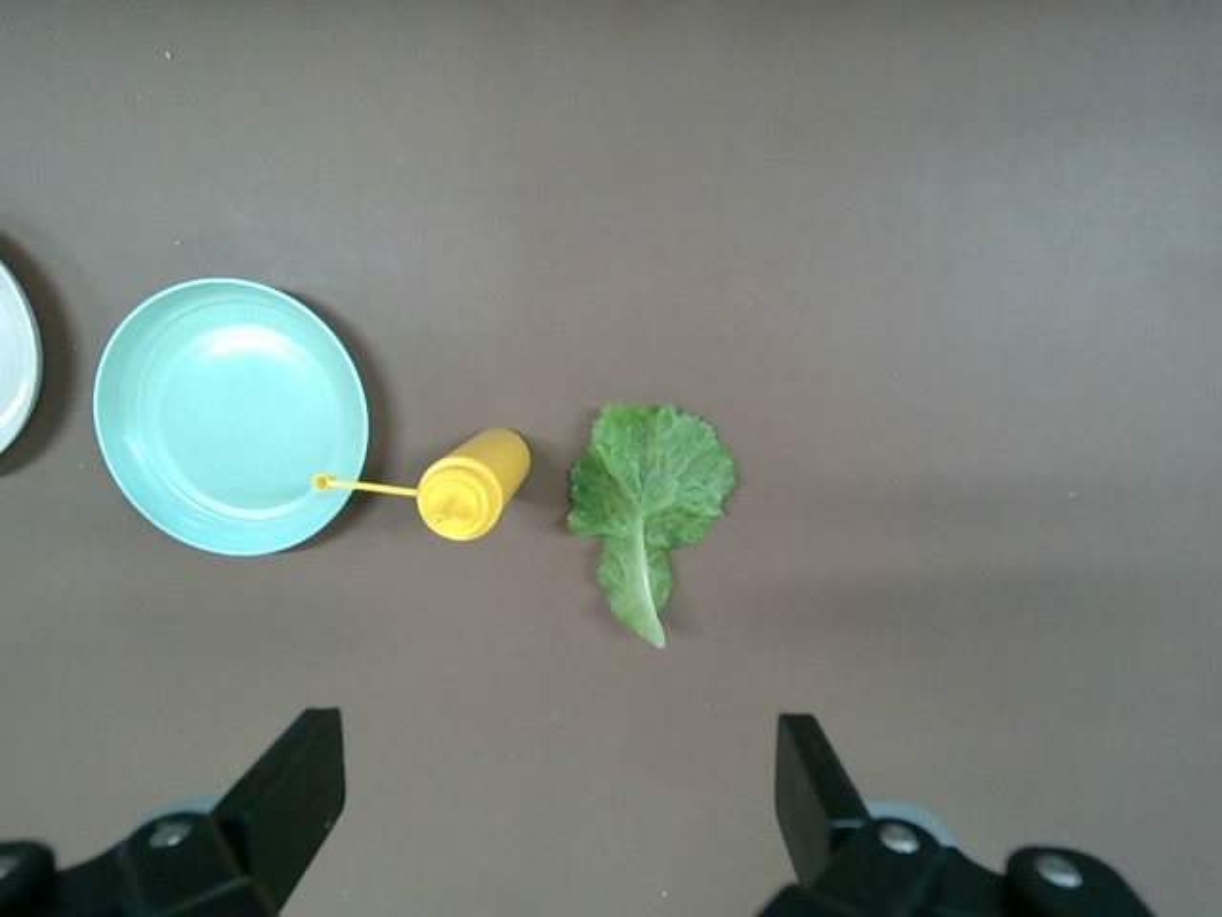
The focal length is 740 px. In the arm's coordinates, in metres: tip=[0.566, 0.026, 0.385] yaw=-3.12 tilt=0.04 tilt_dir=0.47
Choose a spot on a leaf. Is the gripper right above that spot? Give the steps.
Leaf: at (655, 476)
Where the gripper would land: (614, 476)
Error right in the picture ≈ 0.029 m
Error up in the picture ≈ 0.000 m
Picture right, in the arm's axes = (cos(yaw), sin(yaw)) = (cos(-3.12), sin(-3.12)) = (-1.000, -0.022)
Picture up, in the arm's axes = (-sin(yaw), cos(yaw)) = (0.022, -1.000)
Move = error right * picture right + error up * picture up = 0.029 * (-1.000, -0.022) + 0.000 * (0.022, -1.000) = (-0.029, -0.001) m
Goal = tip + move = (0.566, 0.026) + (-0.029, -0.001) = (0.537, 0.025) m
Length of the move = sqrt((-0.029)^2 + (-0.001)^2) = 0.029 m
Lined up (within 0.02 m)? 0.029 >= 0.02, so no
